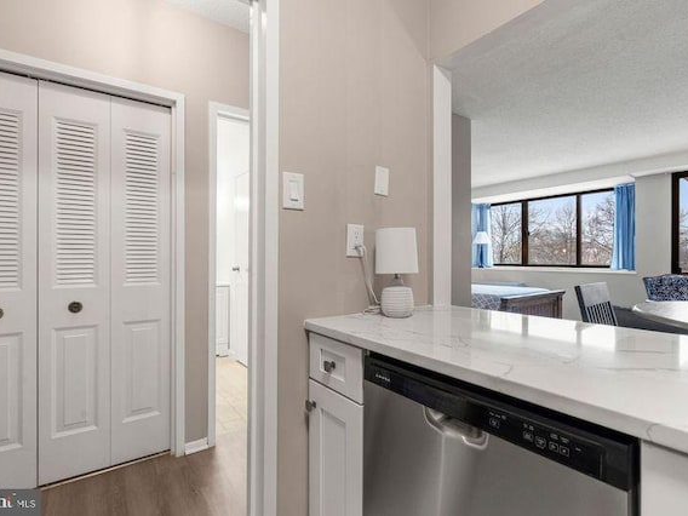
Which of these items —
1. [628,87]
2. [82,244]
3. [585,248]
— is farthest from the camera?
[585,248]

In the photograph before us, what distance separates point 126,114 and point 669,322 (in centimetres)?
268

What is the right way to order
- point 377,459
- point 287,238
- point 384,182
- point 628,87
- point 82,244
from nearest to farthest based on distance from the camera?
point 377,459, point 287,238, point 384,182, point 82,244, point 628,87

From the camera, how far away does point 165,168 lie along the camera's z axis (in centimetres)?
220

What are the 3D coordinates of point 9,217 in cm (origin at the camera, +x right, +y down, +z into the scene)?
(-155, -19, 181)

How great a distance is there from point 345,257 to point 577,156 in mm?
5079

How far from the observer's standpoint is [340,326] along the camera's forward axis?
1.26m

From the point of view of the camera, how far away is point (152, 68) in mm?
2103

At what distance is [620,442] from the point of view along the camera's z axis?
601 mm

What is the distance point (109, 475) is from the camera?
6.56 ft

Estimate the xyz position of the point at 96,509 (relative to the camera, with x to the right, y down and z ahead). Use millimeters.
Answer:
(-1099, 1115, 1736)

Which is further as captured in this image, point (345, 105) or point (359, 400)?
point (345, 105)

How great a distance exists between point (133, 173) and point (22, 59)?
2.10 ft

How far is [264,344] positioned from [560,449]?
2.89 feet

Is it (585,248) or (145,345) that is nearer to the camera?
(145,345)

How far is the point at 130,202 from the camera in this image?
211cm

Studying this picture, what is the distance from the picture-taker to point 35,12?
1.80 m

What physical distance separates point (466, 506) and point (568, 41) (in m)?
2.66

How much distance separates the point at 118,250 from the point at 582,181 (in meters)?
6.27

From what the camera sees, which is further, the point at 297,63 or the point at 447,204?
the point at 447,204

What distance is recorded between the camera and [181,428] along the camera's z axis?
7.22 feet

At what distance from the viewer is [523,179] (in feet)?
22.0

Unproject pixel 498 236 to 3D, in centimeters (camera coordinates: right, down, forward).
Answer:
(311, -43, 785)
